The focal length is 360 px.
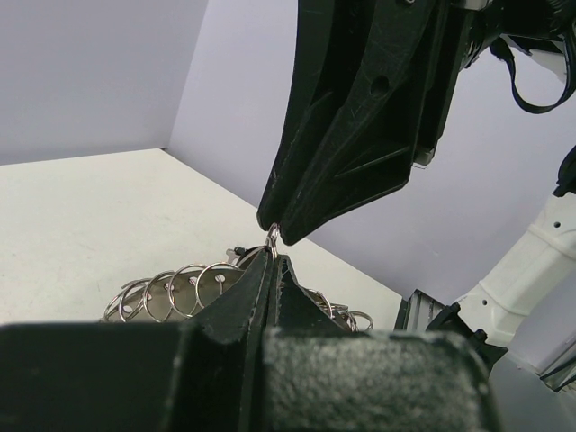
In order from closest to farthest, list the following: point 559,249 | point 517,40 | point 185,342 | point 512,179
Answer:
point 185,342 < point 517,40 < point 559,249 < point 512,179

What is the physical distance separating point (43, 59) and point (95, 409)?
2.349ft

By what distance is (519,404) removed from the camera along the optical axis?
23.62 inches

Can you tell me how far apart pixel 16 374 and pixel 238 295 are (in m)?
0.066

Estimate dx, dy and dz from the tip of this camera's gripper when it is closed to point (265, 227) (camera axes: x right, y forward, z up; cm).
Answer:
(-0.5, 2.4, 1.4)

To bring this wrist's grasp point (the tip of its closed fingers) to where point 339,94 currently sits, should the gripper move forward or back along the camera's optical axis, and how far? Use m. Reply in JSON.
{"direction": "forward", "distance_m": 0.021}

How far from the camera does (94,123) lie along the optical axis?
0.719 meters

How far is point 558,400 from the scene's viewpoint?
65.6 centimetres

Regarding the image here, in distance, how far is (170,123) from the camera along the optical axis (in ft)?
3.056

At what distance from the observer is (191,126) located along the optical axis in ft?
3.039

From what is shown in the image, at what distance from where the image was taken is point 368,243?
2.655 feet

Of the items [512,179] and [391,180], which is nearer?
[391,180]

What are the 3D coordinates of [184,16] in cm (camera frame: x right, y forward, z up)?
(-22.6, 77.4, 44.9)

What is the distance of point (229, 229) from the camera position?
2.345 feet

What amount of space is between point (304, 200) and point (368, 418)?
135 millimetres

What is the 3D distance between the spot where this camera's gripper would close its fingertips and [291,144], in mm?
57

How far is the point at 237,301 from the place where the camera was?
9.1cm

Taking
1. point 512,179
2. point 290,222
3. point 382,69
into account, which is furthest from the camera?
point 512,179

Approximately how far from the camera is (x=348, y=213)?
812 millimetres

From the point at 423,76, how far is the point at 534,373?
796 millimetres

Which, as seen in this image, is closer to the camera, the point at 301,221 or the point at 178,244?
the point at 301,221

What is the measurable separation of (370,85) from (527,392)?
737mm

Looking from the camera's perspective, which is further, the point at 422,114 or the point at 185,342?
the point at 422,114

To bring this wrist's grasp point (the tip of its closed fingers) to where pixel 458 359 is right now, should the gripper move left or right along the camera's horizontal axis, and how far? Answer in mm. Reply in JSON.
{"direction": "right", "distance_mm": 21}

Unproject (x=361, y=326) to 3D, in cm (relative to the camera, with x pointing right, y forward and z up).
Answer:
(13.0, 61.2, -18.4)

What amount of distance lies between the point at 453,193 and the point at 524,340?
336 millimetres

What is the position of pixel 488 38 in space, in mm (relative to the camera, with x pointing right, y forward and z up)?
(118, 204, 106)
